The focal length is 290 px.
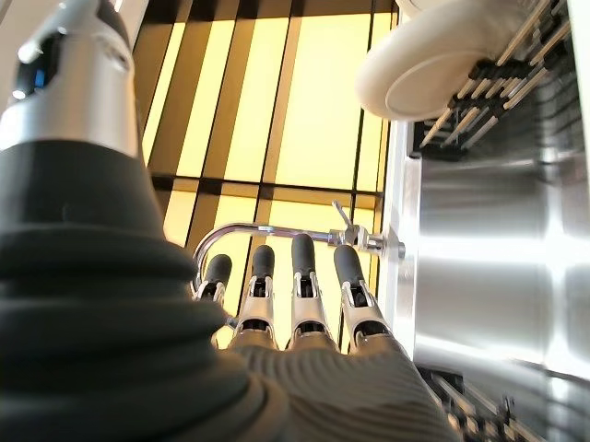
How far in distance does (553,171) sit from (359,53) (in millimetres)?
519

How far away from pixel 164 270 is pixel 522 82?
0.411 m

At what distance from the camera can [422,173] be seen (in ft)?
1.586

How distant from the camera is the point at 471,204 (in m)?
0.453

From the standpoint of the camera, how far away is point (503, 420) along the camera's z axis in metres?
0.265

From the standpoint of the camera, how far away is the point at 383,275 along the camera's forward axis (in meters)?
0.507

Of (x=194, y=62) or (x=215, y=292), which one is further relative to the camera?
(x=194, y=62)

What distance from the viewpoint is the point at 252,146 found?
2.471ft

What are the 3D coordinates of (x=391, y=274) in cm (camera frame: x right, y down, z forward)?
(19.2, 11.3, 47.7)

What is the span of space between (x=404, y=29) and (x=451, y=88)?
0.342 feet

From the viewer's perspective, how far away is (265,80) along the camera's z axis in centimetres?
80.4

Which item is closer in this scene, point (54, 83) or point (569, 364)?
point (54, 83)

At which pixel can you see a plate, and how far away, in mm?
(433, 64), 301 mm

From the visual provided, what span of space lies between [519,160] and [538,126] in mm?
60

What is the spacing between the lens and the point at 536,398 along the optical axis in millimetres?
372

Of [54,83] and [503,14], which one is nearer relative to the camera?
[54,83]

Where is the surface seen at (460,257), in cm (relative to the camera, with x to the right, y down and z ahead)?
(28.0, 7.7, 43.9)

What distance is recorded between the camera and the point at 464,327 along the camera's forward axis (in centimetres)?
41.7
